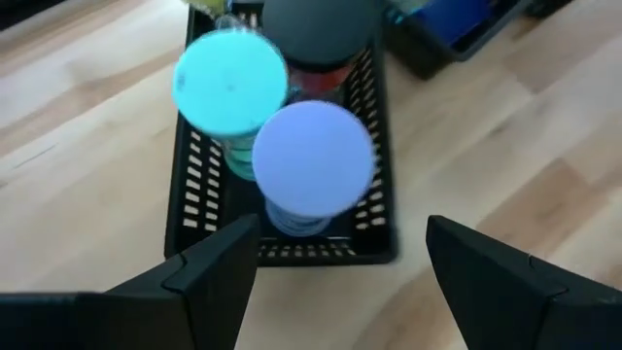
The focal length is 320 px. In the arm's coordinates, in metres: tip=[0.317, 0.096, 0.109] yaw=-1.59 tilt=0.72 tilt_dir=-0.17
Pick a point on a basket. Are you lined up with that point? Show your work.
Basket: pixel (215, 197)
Spot straight below the gripper: (321, 251)
Offset right in the picture ~ -0.063 m
Offset up in the picture ~ 0.039 m
Picture right, in the arm's axes = (cos(yaw), sin(yaw)) = (cos(-1.59), sin(-1.59)) = (-0.019, -1.000)
Picture up, in the arm's axes = (-sin(yaw), cos(yaw)) = (1.000, -0.019)
Move = offset right * picture right + offset up * picture up = -0.063 * (-0.019, -1.000) + 0.039 * (1.000, -0.019) = (0.040, 0.062) m
Target = tip + move = (0.317, 0.096) + (0.040, 0.062) = (0.357, 0.158) m
Distance to move = sqrt(0.040**2 + 0.062**2) = 0.074 m
Lined up (within 0.02 m)? 0.074 >= 0.02, so no
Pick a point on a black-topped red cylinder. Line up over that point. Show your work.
Black-topped red cylinder: pixel (318, 29)
Spot straight below the gripper: (321, 251)
Offset right in the picture ~ -0.010 m
Offset up in the picture ~ 0.082 m
Picture right, in the arm's axes = (cos(yaw), sin(yaw)) = (cos(-1.59), sin(-1.59)) = (-0.019, -1.000)
Picture up, in the arm's axes = (-sin(yaw), cos(yaw)) = (1.000, -0.019)
Move = offset right * picture right + offset up * picture up = -0.010 * (-0.019, -1.000) + 0.082 * (1.000, -0.019) = (0.082, 0.008) m
Target = tip + move = (0.317, 0.096) + (0.082, 0.008) = (0.399, 0.104) m
Distance to move = sqrt(0.082**2 + 0.008**2) = 0.082 m
Lined up before the move (within 0.02 m)? 0.082 >= 0.02, so no
